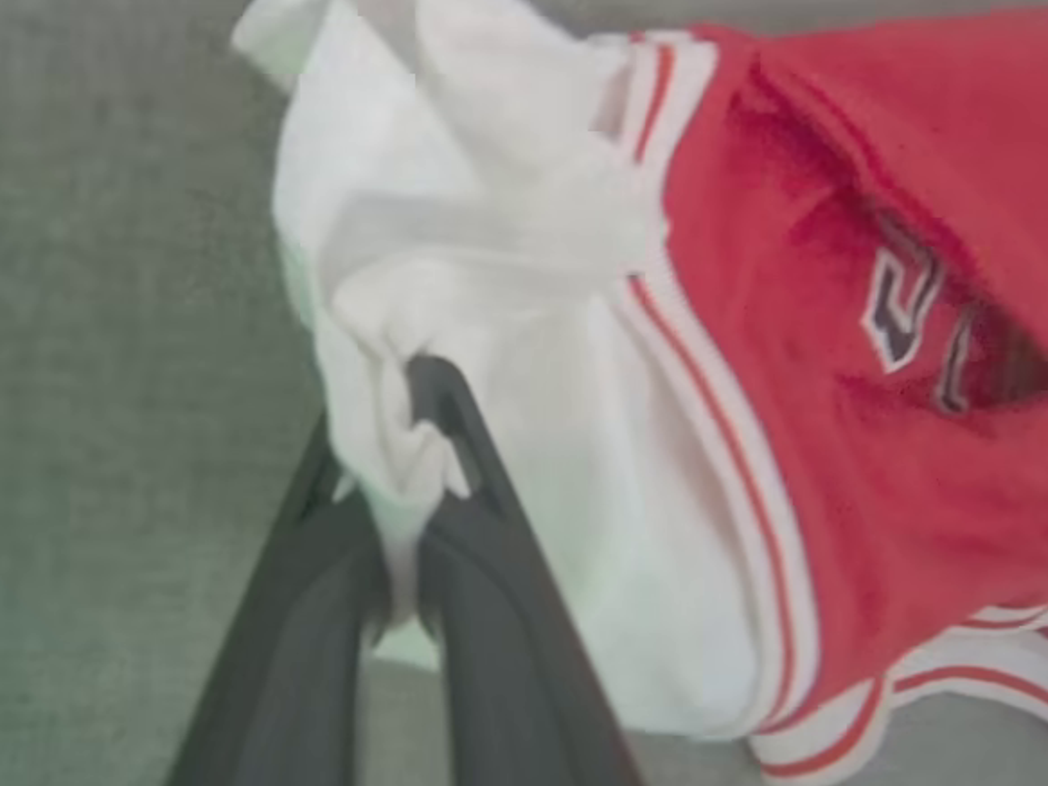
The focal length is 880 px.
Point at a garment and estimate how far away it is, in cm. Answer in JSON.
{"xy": [906, 303], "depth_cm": 20.7}
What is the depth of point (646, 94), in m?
0.148
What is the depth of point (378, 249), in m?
0.110
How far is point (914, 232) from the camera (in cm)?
18.8
